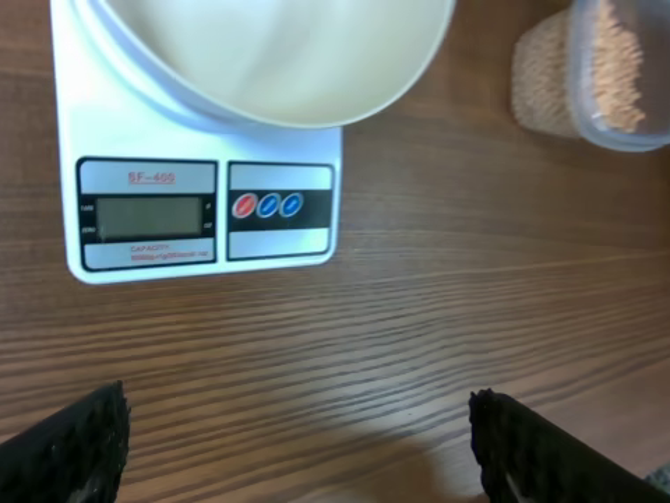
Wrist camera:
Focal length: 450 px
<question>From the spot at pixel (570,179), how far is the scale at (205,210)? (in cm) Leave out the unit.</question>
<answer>35.5</answer>
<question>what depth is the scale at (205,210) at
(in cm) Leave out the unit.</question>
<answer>23.9</answer>
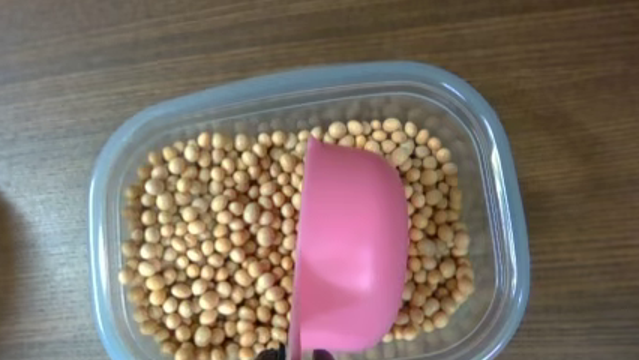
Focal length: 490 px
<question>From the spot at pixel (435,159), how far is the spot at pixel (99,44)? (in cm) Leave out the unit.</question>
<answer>20.2</answer>
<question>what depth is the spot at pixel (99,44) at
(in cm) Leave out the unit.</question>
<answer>27.8</answer>
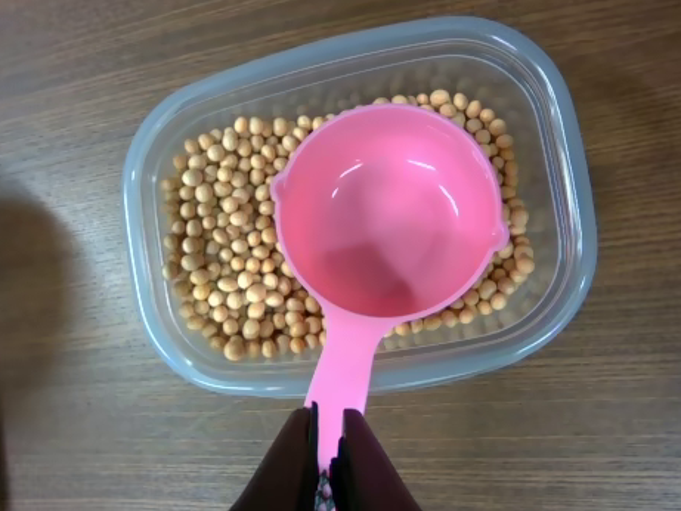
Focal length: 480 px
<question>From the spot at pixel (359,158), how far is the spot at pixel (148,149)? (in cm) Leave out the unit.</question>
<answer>7.8</answer>
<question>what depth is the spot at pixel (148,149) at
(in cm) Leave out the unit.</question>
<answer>17.6</answer>
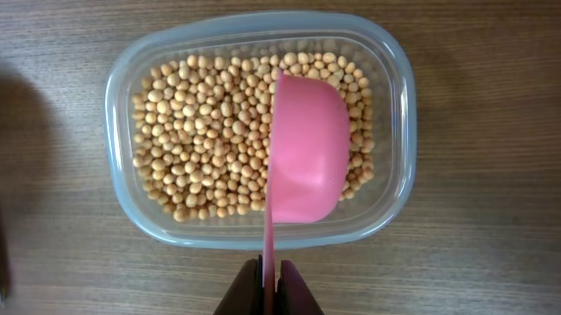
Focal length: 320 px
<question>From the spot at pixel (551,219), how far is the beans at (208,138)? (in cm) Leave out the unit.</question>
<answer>24.7</answer>
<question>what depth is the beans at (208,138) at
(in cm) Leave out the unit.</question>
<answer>18.8</answer>
